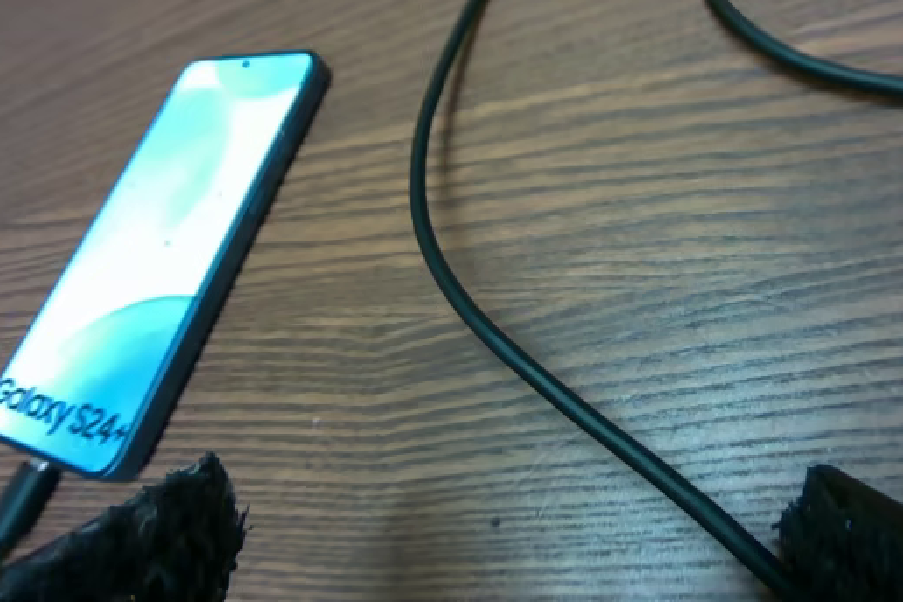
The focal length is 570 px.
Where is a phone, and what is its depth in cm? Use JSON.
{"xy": [81, 401], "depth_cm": 17.3}
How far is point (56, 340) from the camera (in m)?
0.191
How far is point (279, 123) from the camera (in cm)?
19.8
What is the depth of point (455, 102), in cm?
18.7
